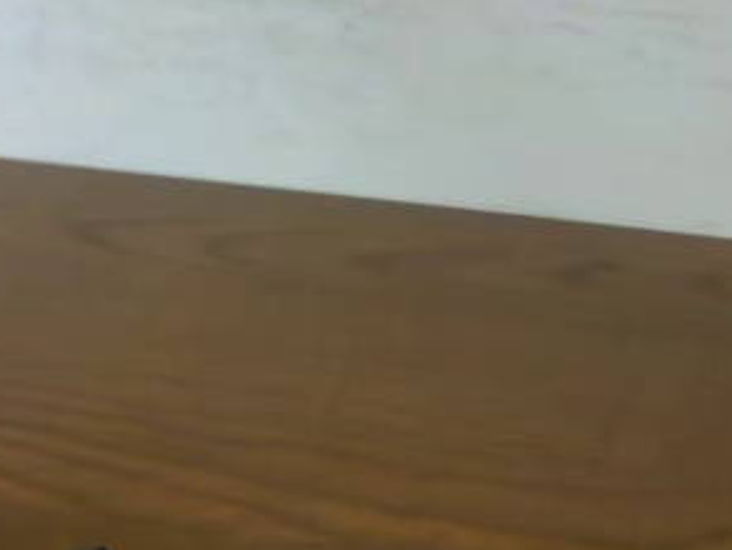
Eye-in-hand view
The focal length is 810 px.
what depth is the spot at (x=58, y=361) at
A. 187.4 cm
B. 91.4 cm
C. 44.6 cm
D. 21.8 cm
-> C. 44.6 cm
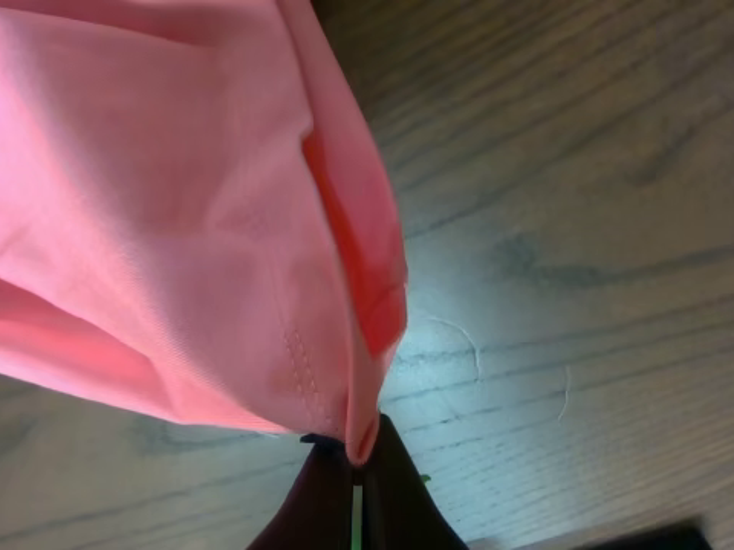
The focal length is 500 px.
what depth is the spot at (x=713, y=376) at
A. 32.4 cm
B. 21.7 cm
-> B. 21.7 cm
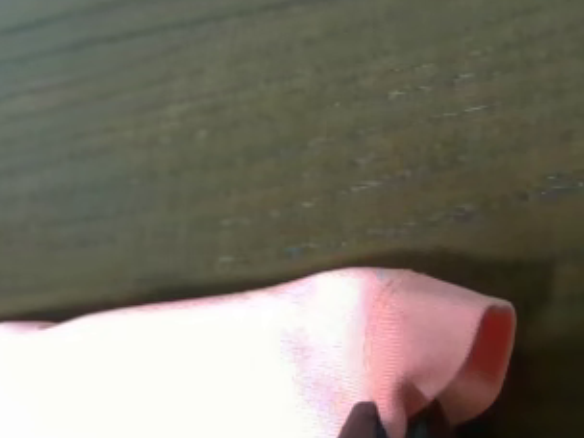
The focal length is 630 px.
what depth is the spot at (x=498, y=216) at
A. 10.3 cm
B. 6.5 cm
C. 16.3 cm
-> A. 10.3 cm
